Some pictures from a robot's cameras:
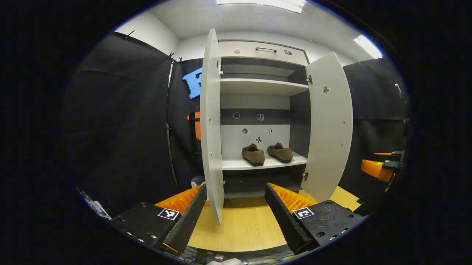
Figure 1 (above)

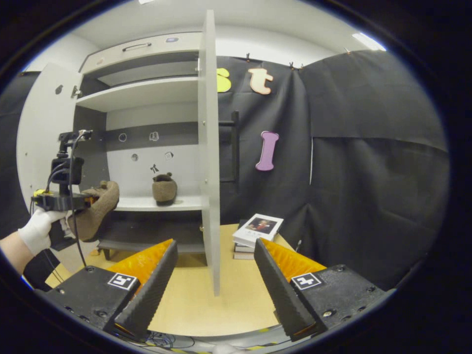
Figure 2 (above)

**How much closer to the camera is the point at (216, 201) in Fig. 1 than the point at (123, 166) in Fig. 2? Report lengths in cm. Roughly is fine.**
30 cm

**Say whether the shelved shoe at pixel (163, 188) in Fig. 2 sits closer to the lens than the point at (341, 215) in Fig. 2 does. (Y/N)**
Y

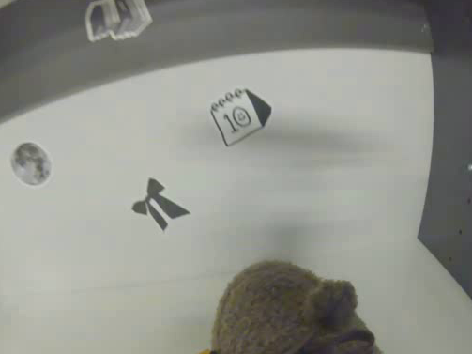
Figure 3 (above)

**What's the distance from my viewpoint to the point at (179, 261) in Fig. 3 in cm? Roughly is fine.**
25 cm

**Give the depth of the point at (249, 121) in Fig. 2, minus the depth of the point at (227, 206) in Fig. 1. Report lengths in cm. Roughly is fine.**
40 cm

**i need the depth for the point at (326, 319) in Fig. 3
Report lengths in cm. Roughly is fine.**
10 cm

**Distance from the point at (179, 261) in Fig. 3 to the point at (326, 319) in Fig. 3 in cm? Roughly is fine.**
18 cm

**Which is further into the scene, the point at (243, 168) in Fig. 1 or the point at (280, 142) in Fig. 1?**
The point at (280, 142) in Fig. 1

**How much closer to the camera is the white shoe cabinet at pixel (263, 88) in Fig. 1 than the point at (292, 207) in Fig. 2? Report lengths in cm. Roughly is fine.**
57 cm

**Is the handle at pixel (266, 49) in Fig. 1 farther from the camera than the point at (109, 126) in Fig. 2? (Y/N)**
N

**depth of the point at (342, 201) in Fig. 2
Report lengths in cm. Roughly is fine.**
83 cm

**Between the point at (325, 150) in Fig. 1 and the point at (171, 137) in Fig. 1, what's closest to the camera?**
The point at (325, 150) in Fig. 1

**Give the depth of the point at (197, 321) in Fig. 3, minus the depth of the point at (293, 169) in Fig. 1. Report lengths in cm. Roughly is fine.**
-52 cm

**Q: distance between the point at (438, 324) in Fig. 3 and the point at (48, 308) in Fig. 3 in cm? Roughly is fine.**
37 cm

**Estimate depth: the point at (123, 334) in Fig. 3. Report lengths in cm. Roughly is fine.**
21 cm

